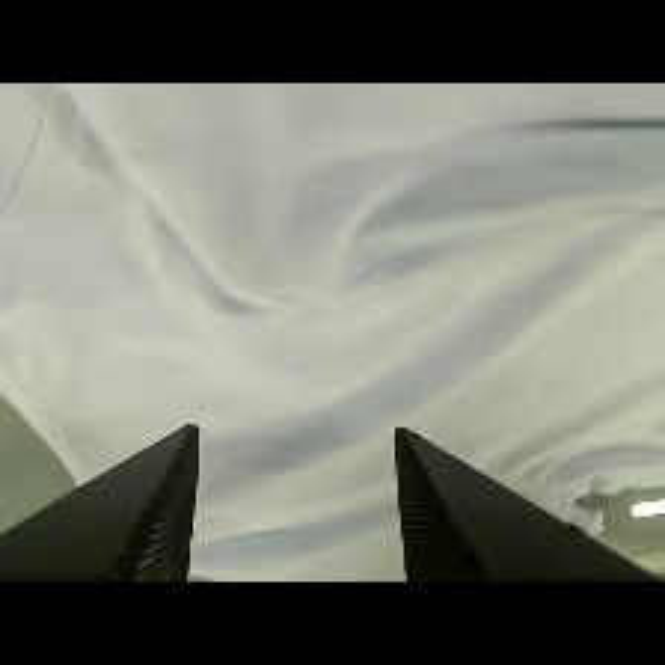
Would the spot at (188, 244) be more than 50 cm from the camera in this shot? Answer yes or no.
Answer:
No
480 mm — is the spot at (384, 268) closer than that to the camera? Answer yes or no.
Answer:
Yes
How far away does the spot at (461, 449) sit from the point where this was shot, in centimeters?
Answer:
~33.9 cm
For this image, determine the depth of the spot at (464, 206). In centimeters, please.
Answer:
~22.9 cm
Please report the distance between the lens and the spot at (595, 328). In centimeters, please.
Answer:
~29.7 cm
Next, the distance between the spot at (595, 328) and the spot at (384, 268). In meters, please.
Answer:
~0.112 m
